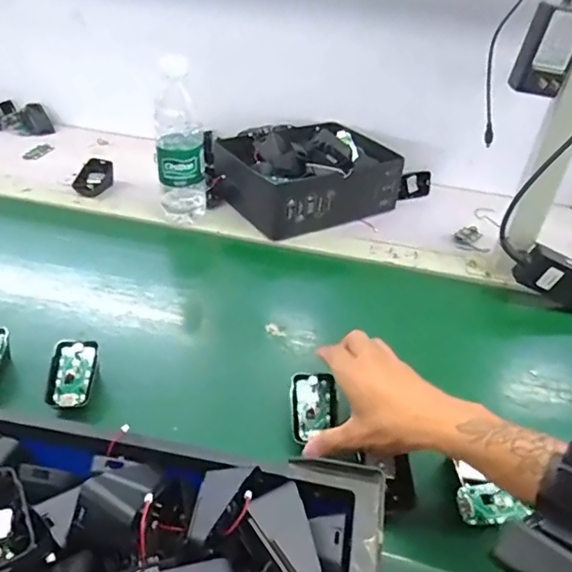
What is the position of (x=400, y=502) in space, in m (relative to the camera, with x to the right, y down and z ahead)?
(0.098, 0.184, 0.436)

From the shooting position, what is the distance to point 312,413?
49.0cm

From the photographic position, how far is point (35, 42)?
1.006m

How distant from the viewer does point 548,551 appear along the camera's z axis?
1.053ft

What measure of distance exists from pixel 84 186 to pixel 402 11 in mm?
563

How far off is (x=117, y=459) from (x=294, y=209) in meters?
0.444

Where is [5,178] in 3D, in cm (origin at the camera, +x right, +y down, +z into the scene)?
(-46.5, -17.9, 85.0)

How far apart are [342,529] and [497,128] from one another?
70.1cm

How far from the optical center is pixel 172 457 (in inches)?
14.80

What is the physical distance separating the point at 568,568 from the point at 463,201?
0.659 m

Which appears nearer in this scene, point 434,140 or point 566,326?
point 566,326

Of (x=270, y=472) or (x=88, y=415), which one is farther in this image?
(x=88, y=415)

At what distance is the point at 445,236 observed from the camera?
77.8 cm

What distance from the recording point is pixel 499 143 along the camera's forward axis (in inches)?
32.95

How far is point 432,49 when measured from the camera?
0.801 metres

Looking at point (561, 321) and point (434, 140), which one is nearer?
point (561, 321)

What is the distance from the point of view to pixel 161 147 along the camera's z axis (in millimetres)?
731

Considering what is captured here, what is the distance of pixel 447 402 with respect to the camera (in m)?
0.400

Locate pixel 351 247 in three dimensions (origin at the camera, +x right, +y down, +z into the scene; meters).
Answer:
(0.096, -0.056, 0.756)

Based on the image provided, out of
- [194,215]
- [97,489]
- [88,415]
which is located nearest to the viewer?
[97,489]

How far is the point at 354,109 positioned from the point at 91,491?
0.794 meters

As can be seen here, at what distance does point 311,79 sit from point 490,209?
38.9 centimetres

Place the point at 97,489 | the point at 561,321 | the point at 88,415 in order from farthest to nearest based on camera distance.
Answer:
the point at 561,321 > the point at 88,415 > the point at 97,489
